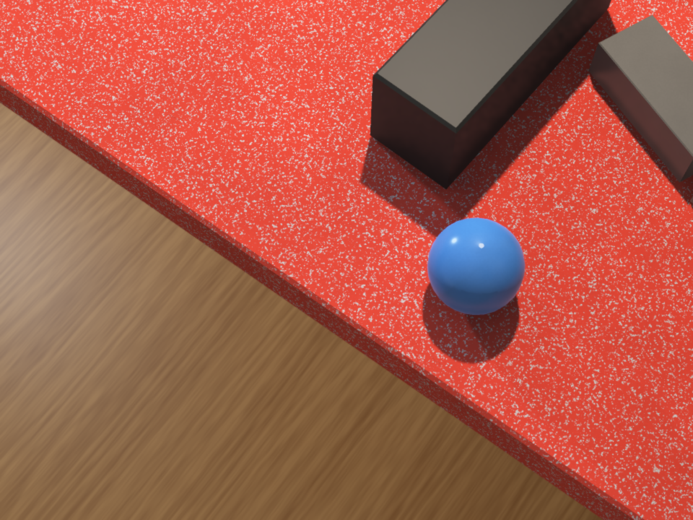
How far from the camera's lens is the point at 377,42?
22.56 inches

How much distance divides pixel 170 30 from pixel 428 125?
15.7 cm

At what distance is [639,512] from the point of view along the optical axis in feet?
1.560

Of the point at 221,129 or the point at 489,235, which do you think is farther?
the point at 221,129

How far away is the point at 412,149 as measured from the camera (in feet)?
1.737

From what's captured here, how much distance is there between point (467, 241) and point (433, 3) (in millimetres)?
162

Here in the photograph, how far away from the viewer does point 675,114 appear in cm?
52.7

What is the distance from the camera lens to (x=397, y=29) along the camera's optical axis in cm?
57.6

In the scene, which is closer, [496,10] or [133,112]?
[496,10]

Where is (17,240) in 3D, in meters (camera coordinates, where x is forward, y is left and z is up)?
(1.549, 0.451, 0.026)

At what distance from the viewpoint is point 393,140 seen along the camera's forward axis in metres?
0.536

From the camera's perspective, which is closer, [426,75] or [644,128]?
[426,75]

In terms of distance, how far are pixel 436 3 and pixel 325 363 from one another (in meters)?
0.936

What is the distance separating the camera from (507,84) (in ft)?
1.667

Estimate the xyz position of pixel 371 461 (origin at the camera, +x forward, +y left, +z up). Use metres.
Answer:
(1.424, -0.031, -0.254)

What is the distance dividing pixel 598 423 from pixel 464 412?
0.059m

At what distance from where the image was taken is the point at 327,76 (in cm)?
56.4

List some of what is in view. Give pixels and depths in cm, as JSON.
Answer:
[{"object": "ball", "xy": [476, 266], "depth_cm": 47.7}]
